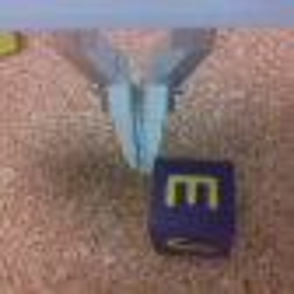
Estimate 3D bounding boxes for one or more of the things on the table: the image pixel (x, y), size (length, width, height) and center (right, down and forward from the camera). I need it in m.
- purple letter cube: [190, 201], [0.036, 0.035, 0.033], [0.021, 0.029, 0.170] m

